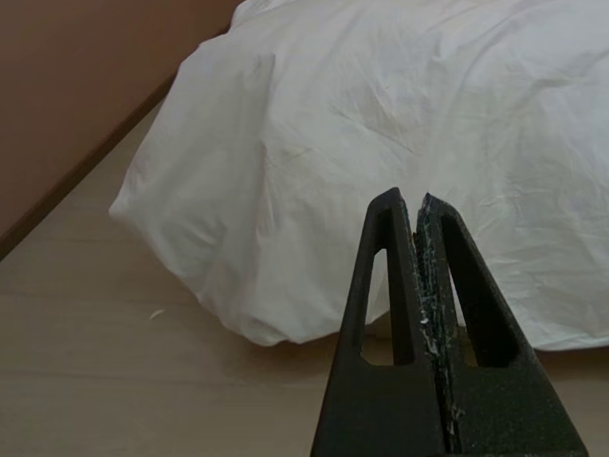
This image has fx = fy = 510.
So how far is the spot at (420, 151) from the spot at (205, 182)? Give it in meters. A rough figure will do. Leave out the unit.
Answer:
0.32
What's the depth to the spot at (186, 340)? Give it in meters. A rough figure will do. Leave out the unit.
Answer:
1.04
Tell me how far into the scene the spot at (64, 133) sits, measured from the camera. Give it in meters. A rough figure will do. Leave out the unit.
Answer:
1.51
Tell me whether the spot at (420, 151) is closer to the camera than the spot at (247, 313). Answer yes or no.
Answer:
yes
